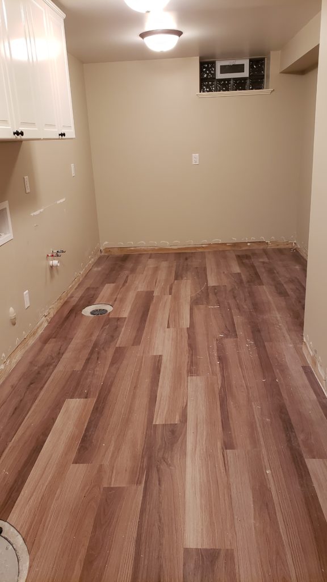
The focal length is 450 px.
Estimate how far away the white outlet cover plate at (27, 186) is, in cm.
339.1
